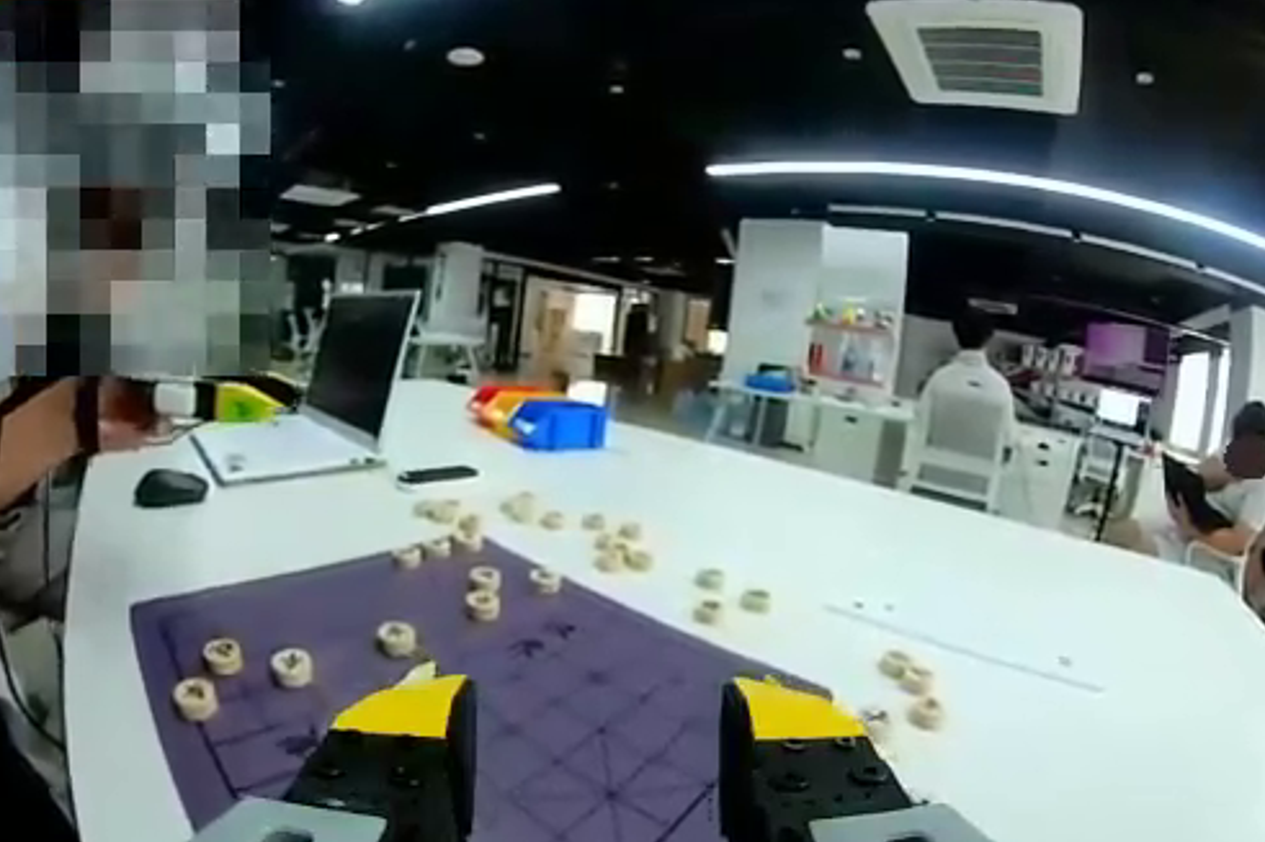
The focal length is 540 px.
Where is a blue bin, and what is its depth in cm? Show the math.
Position in the image: (547, 426)
Edge pixels: (508, 424), (606, 424)
Size in pixels = 606 - 508 = 98 px
True size ~ 18.7 cm
Depth = focal length * true size / size in pixels = 540 * 18.7 / 98 = 103.0 cm
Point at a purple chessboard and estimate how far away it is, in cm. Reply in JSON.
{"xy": [599, 699], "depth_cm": 31.7}
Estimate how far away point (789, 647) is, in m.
0.39
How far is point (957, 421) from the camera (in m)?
2.24
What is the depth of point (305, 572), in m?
0.41
